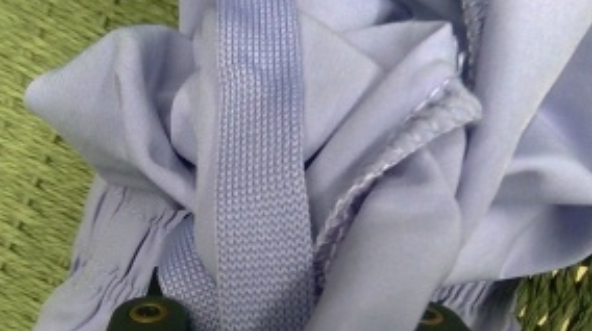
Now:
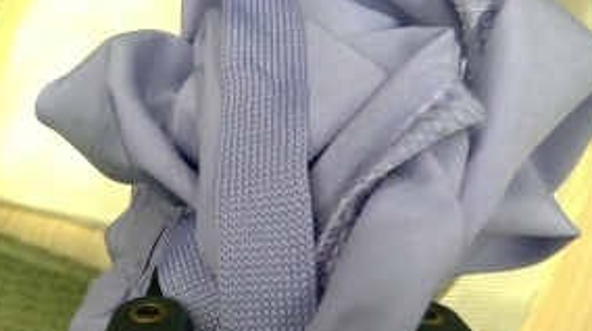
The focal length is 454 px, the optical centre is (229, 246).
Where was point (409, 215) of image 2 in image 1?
moved
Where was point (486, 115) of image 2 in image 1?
moved
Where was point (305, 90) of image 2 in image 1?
moved
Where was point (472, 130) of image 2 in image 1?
moved
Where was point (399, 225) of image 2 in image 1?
moved
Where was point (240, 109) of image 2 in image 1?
moved
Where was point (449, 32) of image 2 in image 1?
moved
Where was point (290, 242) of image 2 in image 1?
moved
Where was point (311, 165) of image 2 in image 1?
moved
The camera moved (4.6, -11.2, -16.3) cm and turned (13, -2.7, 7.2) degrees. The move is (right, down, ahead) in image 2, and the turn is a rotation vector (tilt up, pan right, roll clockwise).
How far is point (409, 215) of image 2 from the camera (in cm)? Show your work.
Same point in image 1: it moved, so can't triangulate
Depth by eye ≈ 7.2 cm
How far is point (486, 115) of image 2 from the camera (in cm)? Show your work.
Same point in image 1: it moved, so can't triangulate
Depth by eye ≈ 8.1 cm
